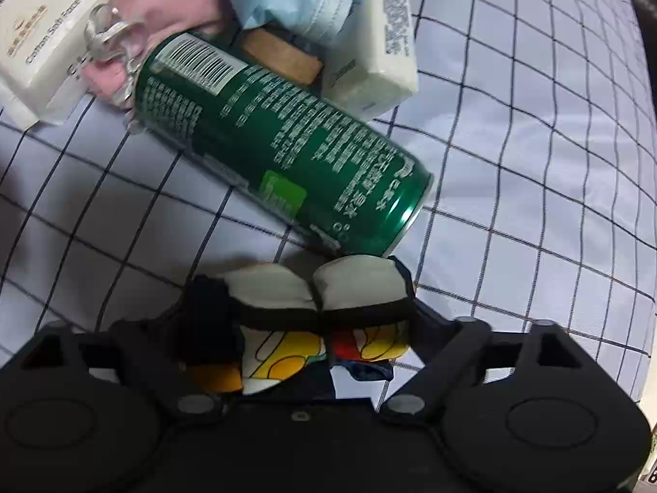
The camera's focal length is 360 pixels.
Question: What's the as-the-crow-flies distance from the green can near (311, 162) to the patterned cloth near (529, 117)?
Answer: Around 14.5 centimetres.

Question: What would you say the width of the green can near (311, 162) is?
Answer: Around 4.7 centimetres.

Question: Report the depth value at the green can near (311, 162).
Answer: Around 12.7 centimetres.

